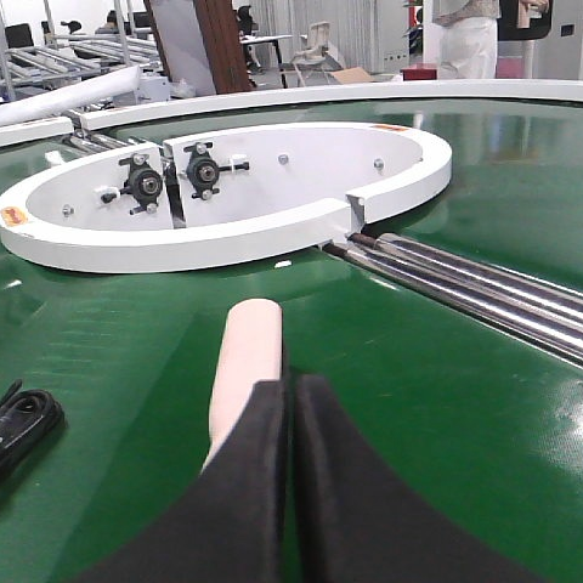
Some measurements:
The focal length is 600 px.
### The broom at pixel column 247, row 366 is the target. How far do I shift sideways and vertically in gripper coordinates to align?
21 mm left, 106 mm down

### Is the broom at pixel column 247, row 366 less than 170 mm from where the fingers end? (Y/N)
N

